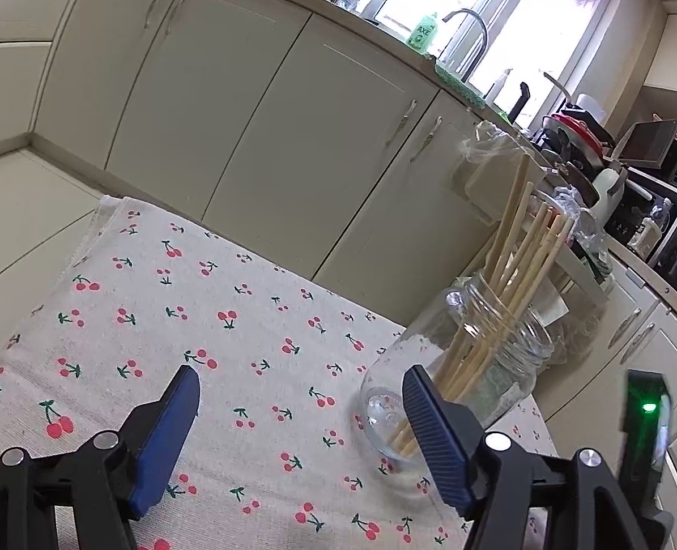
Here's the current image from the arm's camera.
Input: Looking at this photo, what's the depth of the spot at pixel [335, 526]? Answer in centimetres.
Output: The spot at pixel [335, 526] sits about 14.1 centimetres away.
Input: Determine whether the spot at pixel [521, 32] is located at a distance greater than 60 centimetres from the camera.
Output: Yes.
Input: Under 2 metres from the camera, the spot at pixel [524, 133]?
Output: Yes.
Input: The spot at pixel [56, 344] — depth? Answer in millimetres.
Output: That's 122 millimetres.
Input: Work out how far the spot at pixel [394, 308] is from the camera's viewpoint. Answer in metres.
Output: 1.078 metres.
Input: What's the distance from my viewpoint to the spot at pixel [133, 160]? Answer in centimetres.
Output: I'd estimate 86.7 centimetres.
